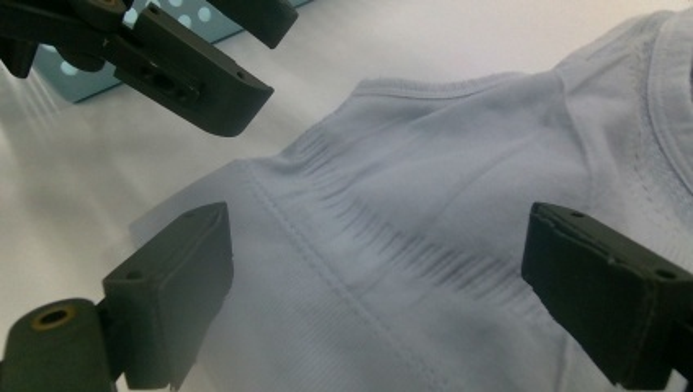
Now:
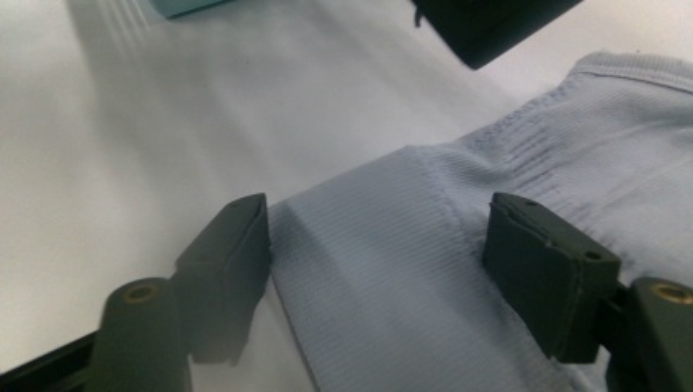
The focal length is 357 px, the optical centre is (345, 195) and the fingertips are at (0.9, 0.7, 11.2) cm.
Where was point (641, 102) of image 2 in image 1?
[381, 108]
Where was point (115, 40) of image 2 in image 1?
[32, 125]
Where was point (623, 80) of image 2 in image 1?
[372, 96]
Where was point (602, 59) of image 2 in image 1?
[363, 84]
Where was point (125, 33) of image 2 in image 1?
[39, 118]
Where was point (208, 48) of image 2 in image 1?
[106, 120]
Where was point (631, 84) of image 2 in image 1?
[378, 96]
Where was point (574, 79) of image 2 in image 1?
[348, 99]
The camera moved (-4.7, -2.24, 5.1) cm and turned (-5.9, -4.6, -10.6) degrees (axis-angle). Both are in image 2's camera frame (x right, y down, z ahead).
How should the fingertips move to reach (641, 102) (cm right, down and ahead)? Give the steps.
Match in image 1: (381, 108)
Lens distortion: small
With the camera's turn undone = (381, 108) rotated by (5.9, 4.6, 10.6) degrees = (431, 78)
Shift in x = 431 - 641 = -210 px
Pixels from centre = 431 - 345 = 86 px
Depth = (focal length * move right - pixels from centre * move ahead) / shift = (357 * (-4.7) - 86 * 5.1) / (-210) = (-1677.9 - 438.6) / (-210) = -2116.5 / (-210) = 10.1 cm
Right of the camera = (x - centre x) * depth / focal length = (641 - 345) * 10.1 / 357 = 8.4 cm
Down from the camera = (y - centre y) * depth / focal length = (102 - 195) * 10.1 / 357 = -2.6 cm
From the fingertips = (right, down, depth) - fingertips = (8.4, -2.6, 10.1) - (0.9, 0.7, 11.2) = (7.5, -3.3, -1.1) cm
Between the fingers? no
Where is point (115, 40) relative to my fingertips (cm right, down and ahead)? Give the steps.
Match in image 1: (32, 125)
Lens distortion: small
With the camera's turn undone = (32, 125) rotated by (5.9, 4.6, 10.6) degrees = (91, 39)
Shift in x = 91 - 115 = -24 px
Pixels from centre = 91 - 345 = -254 px
Depth = (focal length * move right - pixels from centre * move ahead) / shift = (357 * (-4.7) - (-254) * 5.1) / (-24) = (-1677.9 - (-1295.4)) / (-24) = -382.5 / (-24) = 15.9 cm
Right of the camera ≈ -10.4 cm
Down from the camera ≈ -7.0 cm
From the fingertips = (right, down, depth) - fingertips = (-10.4, -7.0, 15.9) - (0.9, 0.7, 11.2) = (-11.3, -7.7, 4.7) cm
Between the fingers? no
